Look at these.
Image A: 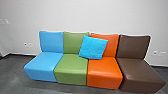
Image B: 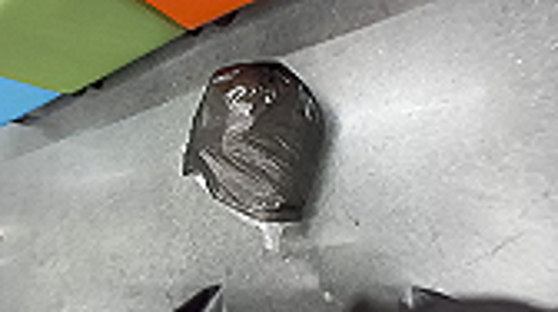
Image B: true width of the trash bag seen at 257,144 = 272mm
